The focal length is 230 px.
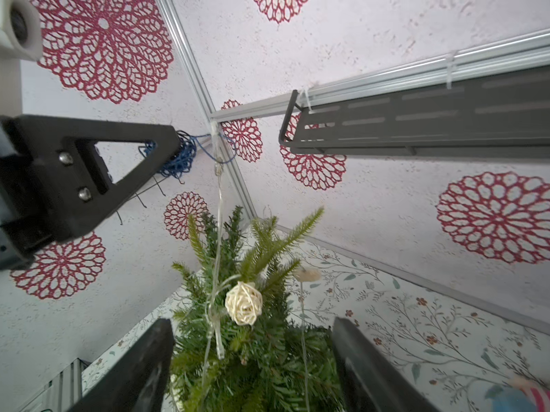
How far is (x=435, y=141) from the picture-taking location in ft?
1.081

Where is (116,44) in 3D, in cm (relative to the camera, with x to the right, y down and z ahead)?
(-44.8, -42.8, 60.2)

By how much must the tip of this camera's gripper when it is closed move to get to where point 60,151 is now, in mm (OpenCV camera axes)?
(-104, -76, 14)

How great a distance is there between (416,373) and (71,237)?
1.740ft

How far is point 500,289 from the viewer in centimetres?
48.6

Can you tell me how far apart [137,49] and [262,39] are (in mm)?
402

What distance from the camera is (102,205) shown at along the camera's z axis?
12.3cm

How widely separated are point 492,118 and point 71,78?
0.856m

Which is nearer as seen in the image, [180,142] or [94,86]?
[180,142]

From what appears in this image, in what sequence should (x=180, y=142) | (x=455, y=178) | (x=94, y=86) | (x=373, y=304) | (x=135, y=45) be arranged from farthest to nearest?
(x=135, y=45) > (x=94, y=86) > (x=373, y=304) > (x=455, y=178) > (x=180, y=142)

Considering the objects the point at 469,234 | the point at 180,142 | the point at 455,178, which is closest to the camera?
the point at 180,142

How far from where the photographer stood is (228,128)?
0.810 metres

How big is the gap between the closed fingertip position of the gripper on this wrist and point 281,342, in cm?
15.9

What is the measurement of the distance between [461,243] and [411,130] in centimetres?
27.4

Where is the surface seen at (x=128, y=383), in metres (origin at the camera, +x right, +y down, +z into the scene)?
(-0.041, 0.047, 0.062)

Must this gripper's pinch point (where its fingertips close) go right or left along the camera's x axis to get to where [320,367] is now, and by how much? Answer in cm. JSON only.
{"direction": "right", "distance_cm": 5.5}

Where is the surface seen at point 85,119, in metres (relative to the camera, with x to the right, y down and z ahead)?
(-0.105, -0.044, 0.116)

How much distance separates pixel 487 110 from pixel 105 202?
41.0cm

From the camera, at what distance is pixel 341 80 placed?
45.0cm

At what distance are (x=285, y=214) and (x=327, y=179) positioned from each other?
27.0 cm

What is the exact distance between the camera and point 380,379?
6.8 cm

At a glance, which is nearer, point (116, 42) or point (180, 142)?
point (180, 142)

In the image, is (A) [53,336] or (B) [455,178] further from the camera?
(A) [53,336]

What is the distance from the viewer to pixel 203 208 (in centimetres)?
87.7

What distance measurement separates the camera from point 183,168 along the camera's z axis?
0.158m

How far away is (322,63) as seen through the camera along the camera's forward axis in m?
0.466

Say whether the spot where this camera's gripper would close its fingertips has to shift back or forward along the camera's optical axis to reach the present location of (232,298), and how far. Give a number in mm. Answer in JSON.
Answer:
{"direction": "forward", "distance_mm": 105}
